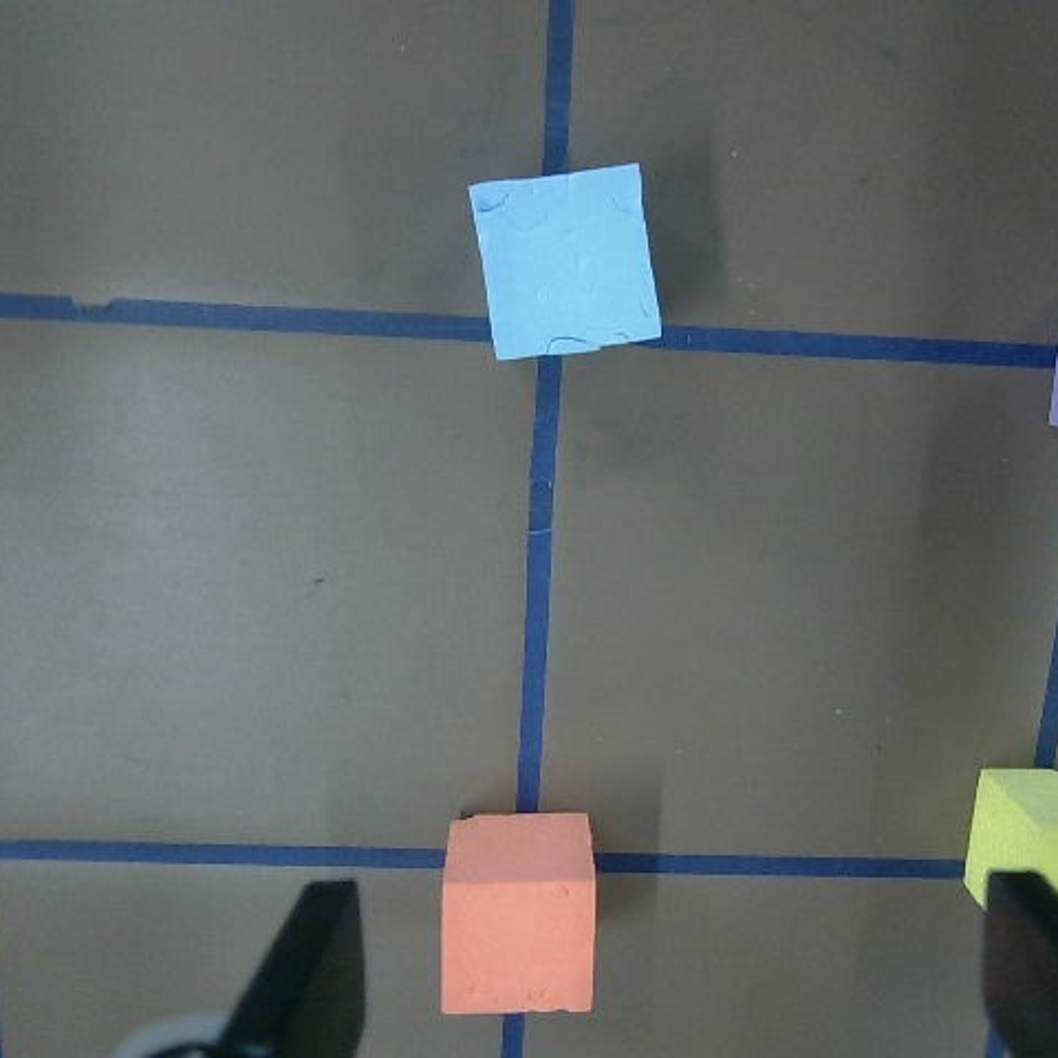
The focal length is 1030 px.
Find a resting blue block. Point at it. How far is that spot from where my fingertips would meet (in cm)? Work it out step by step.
Where the fingertips would meet: at (666, 898), depth: about 16.0 cm
Resting blue block: at (565, 243), depth: about 35.2 cm
Ahead = object depth - fingertip depth = 35.2 - 16.0 = 19.2 cm
Right of the fingertips: about -2.1 cm
Down from the fingertips: about -15.6 cm
Straight-line distance = sqrt(ahead^2 + right^2 + down^2) = sqrt(19.2^2 + (-2.1)^2 + (-15.6)^2) = 24.8 cm
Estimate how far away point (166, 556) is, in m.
0.43
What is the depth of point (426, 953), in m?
0.47
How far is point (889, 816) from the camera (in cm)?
47.2
